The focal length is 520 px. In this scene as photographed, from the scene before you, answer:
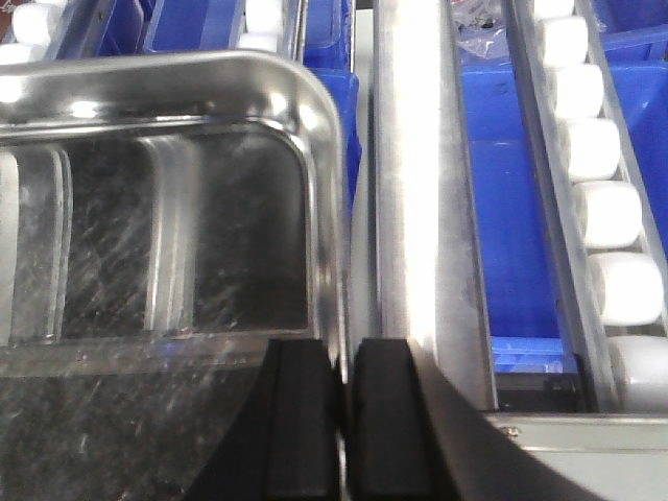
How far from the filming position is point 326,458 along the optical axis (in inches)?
3.09

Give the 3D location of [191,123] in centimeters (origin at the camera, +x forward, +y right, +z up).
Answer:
(21.8, -6.0, 4.6)

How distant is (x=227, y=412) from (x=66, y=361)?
6.8cm

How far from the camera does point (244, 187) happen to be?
0.209m

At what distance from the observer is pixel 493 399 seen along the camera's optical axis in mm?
192

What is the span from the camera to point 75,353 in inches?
7.78

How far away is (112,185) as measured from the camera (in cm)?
21.8

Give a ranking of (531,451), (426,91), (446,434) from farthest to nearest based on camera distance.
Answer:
(426,91) > (531,451) > (446,434)

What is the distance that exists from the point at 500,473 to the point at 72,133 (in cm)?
22.0

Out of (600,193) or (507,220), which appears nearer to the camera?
(600,193)

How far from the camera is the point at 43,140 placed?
0.227 meters

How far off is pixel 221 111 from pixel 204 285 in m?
0.072

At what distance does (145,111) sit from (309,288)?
10.3 centimetres

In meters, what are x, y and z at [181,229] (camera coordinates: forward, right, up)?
(0.205, -0.061, 0.002)

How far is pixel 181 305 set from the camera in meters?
0.197

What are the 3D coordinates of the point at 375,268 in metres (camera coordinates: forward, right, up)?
(0.223, 0.018, -0.015)

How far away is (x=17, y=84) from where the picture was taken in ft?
0.686

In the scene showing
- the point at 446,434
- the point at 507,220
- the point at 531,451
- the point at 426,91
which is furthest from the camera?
the point at 507,220

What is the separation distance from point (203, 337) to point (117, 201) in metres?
0.070

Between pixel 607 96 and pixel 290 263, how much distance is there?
0.180 meters

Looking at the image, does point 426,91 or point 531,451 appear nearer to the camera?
point 531,451

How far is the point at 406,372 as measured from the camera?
0.102 m

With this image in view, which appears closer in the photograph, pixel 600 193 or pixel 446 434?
pixel 446 434
